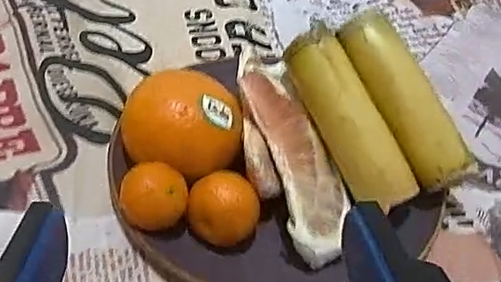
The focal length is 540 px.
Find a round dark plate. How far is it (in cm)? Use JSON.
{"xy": [257, 278], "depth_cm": 24.9}
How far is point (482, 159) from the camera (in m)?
0.33
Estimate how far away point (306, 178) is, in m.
0.27
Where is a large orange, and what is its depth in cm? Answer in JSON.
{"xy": [184, 120], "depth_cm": 27.0}
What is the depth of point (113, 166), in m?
0.29
